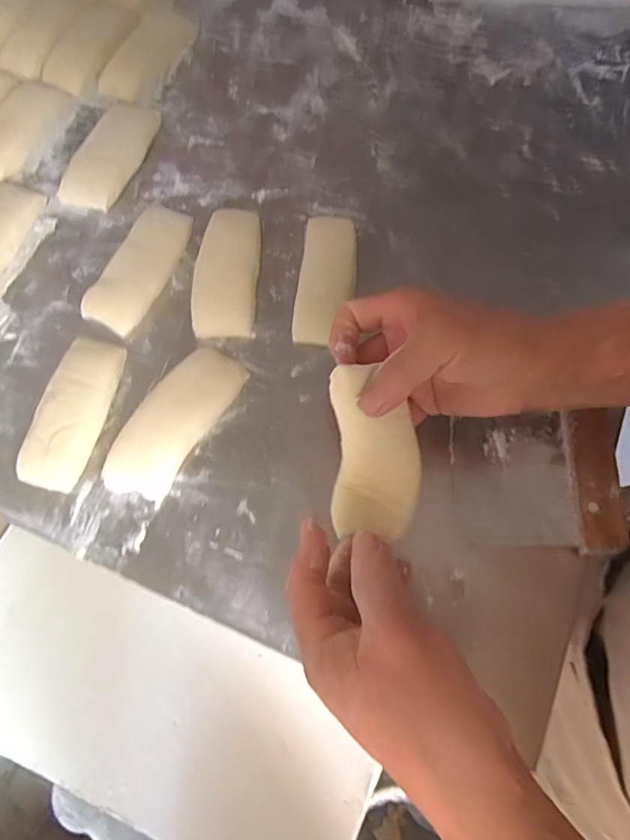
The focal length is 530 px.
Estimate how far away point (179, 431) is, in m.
0.38
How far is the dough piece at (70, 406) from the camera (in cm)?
38.9
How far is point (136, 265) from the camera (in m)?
0.42
